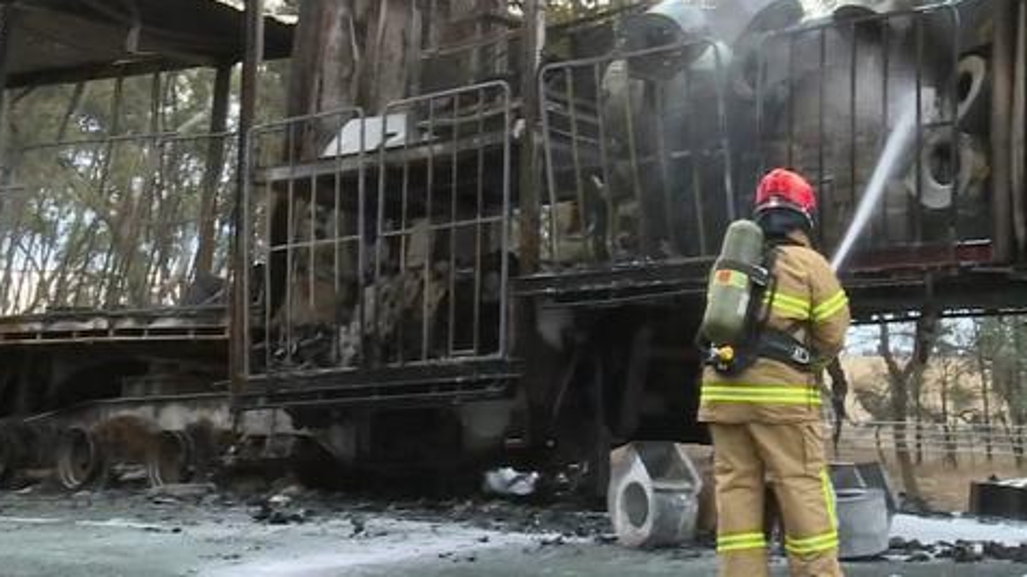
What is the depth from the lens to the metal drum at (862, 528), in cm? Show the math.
Edges: (862, 488), (862, 559)
Physical size across the line of sight ≈ 33.5 cm
Size in the image = 559 - 488 = 71 px
Focal length ≈ 1440 px
Distance from the camera = focal length · physical size / size in the image = 1440 · 33.5 / 71 = 679.4 cm
